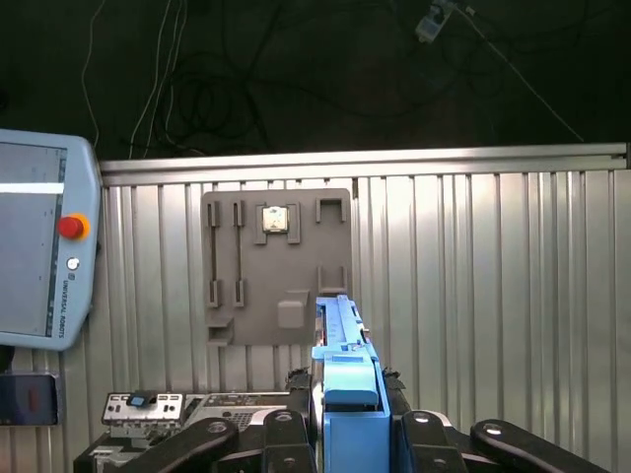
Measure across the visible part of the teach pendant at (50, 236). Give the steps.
Real span ≈ 29.5 cm
Edges: (50, 134), (50, 350)
Span in pixels = 350 - 134 = 216 px
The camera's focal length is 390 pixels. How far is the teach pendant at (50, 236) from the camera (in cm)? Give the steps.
Depth = focal length · real span / span in pixels = 390 · 29.5 / 216 = 53.3 cm
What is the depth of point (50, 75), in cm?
140.0
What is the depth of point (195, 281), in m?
0.559
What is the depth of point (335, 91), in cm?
135.1
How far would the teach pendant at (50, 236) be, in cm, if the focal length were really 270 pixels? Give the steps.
Depth = focal length · real span / span in pixels = 270 · 29.5 / 216 = 36.9 cm
